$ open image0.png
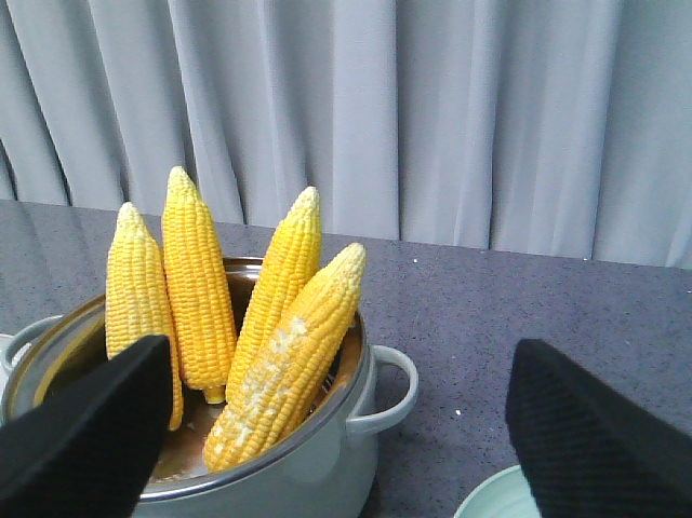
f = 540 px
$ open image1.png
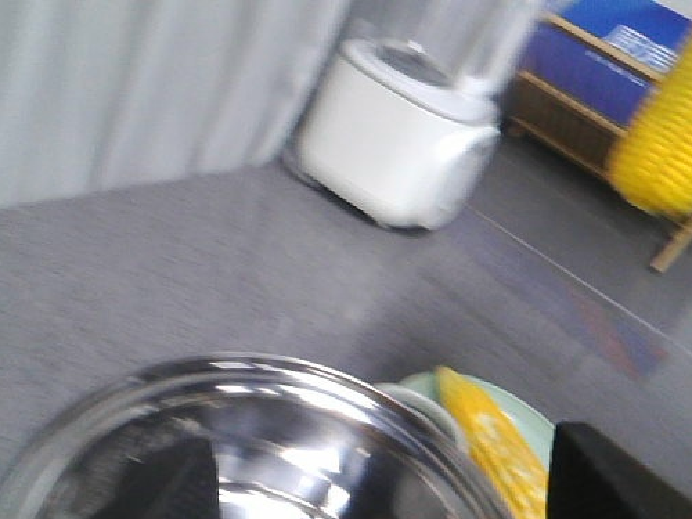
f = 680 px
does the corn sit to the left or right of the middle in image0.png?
Left.

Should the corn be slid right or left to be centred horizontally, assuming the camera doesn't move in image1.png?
Left.

